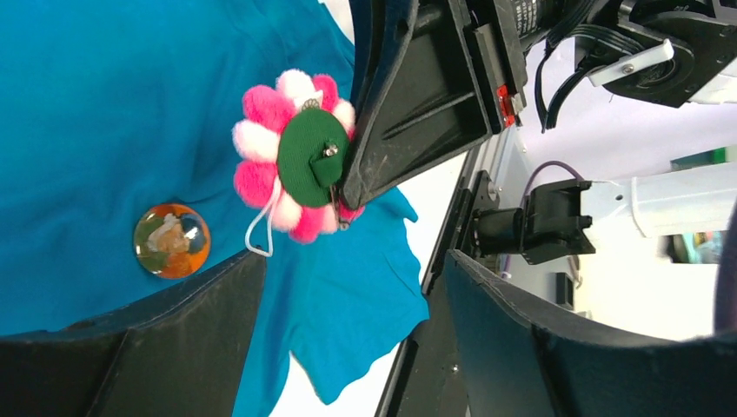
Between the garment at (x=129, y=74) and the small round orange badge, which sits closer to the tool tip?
small round orange badge

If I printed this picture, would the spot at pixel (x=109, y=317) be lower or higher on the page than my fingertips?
lower

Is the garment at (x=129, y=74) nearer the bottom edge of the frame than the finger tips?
no

